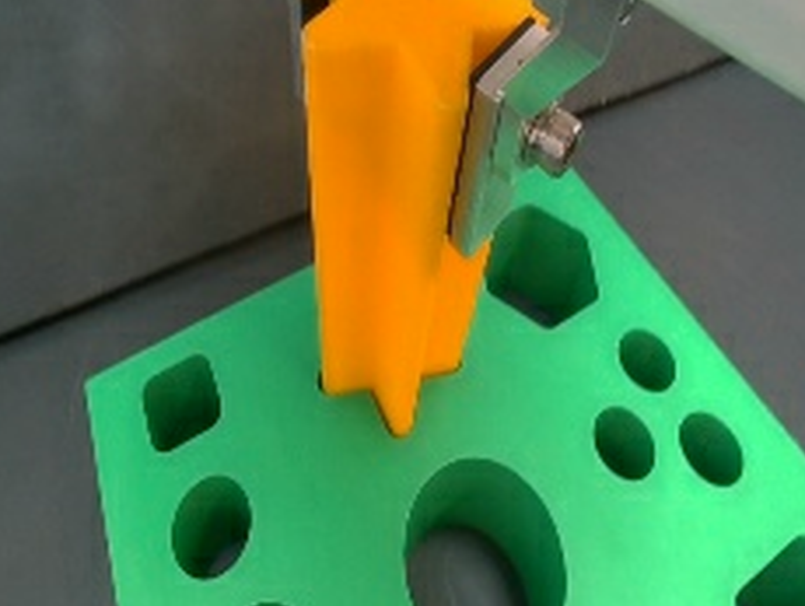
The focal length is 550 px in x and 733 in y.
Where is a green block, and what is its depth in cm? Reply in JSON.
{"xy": [659, 527], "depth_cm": 18.2}
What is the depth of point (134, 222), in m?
0.287
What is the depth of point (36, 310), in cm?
27.7
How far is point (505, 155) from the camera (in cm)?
11.5
